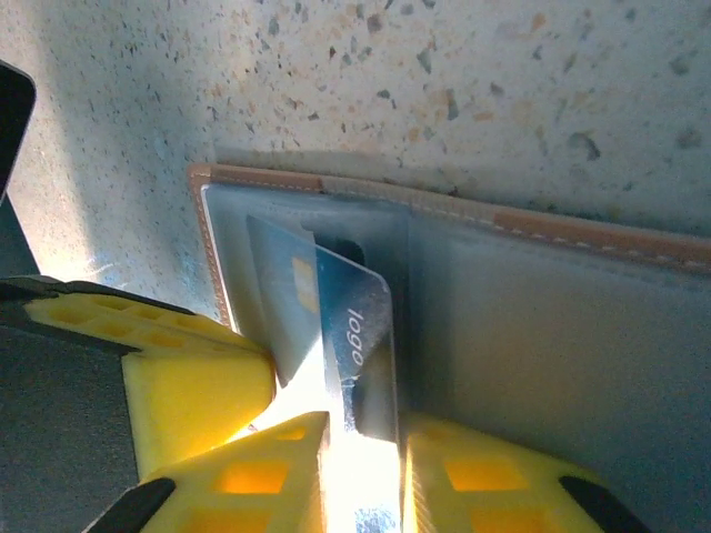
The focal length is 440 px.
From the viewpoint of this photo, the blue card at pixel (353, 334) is three inches away.
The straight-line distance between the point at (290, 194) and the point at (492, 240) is two inches.
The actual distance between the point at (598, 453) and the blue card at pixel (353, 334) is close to two inches.
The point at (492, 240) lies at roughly three inches from the camera.
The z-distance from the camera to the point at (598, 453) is three inches.
